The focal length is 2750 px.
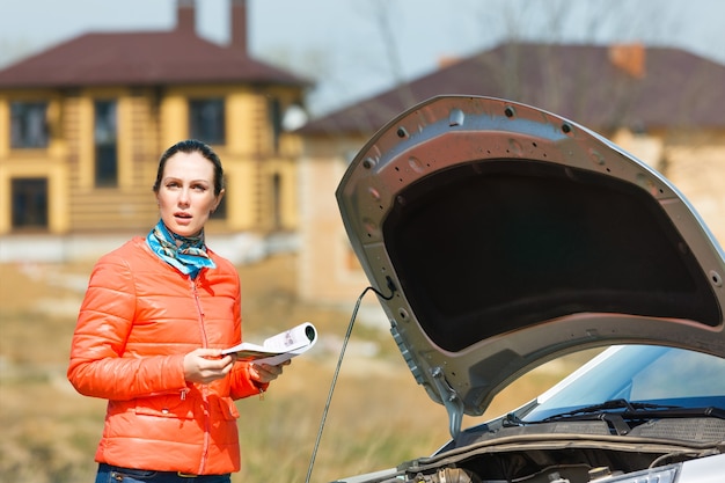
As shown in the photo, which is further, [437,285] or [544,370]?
[544,370]

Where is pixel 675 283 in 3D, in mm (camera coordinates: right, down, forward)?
(935, 124, 8211)

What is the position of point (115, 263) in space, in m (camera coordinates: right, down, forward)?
(-0.78, 0.07, 8.64)

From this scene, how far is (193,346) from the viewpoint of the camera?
28.6 ft

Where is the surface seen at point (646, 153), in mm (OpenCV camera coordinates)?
(6794, -2103, 65750)

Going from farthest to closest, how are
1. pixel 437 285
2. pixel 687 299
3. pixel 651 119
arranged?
pixel 651 119
pixel 437 285
pixel 687 299

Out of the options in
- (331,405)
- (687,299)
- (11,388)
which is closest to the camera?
(687,299)

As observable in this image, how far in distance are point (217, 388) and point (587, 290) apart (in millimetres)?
1241

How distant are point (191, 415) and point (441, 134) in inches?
46.9

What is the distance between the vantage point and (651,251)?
8289 millimetres

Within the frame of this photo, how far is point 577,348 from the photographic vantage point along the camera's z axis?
926 cm

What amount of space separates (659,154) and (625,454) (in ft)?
173

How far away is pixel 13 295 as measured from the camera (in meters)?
79.2

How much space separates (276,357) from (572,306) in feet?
3.55

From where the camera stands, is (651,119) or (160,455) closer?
(160,455)

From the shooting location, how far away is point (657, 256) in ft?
27.1

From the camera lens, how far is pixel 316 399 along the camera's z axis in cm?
4300

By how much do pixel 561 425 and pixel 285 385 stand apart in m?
41.0

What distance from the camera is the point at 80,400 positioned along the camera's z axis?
4487 cm

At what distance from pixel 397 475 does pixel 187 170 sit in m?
1.33

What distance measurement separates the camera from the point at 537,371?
1591 inches

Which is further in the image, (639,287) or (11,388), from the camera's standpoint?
(11,388)

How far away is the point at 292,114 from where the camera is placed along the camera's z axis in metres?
78.3
